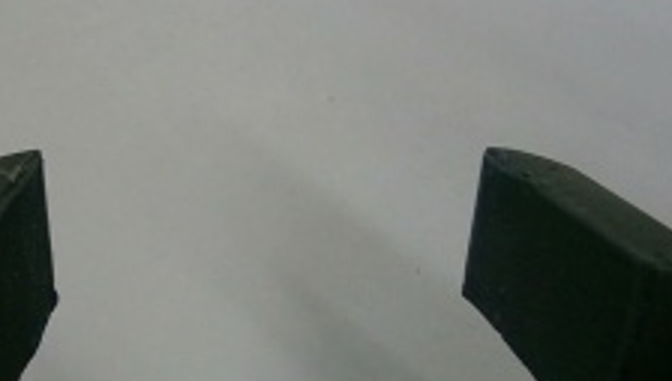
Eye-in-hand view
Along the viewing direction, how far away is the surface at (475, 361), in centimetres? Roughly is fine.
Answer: 15
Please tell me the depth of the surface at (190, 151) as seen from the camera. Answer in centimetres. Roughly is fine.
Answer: 19
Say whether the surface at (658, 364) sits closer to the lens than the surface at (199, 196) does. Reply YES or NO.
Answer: YES.
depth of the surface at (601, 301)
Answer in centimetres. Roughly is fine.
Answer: 9
